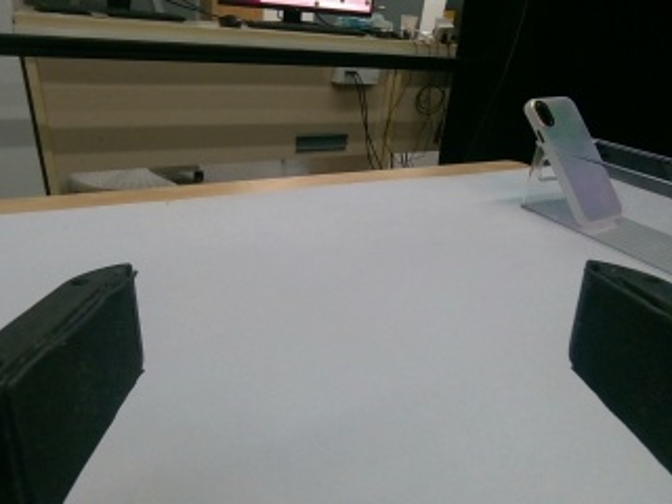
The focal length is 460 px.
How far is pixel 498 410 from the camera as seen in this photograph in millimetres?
237

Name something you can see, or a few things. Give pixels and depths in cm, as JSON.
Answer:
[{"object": "case", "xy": [572, 160], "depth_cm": 47.7}]

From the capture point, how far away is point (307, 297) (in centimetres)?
31.1

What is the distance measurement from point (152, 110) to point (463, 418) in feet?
4.465

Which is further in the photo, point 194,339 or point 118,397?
point 194,339

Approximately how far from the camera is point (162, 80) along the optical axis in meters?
1.305

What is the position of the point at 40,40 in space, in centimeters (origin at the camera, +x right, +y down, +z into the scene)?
(-62.1, -44.4, 91.2)

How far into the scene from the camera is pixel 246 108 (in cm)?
146.2

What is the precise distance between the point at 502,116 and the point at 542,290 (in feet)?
3.847

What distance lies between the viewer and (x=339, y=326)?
28.6 cm

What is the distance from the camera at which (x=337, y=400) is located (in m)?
0.230

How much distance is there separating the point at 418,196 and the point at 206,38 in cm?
105.2

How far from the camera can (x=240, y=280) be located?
322 mm

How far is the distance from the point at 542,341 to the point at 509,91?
4.082ft

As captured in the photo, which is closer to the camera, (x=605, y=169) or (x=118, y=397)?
(x=118, y=397)

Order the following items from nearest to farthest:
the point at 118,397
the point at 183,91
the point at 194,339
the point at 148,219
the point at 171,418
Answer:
the point at 118,397
the point at 171,418
the point at 194,339
the point at 148,219
the point at 183,91

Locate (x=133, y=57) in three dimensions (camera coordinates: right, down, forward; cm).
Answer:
(-47.5, -45.4, 103.1)

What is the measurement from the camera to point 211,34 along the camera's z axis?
128.5 centimetres
